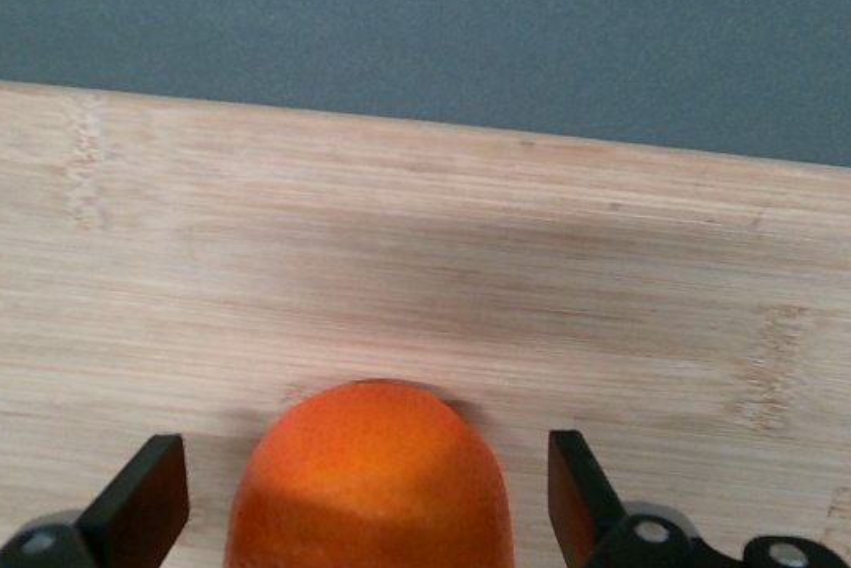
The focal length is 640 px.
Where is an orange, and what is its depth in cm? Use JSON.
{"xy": [369, 516], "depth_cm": 12.9}
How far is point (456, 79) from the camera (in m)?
0.165
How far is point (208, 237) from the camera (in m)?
0.166
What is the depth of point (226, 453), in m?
0.180
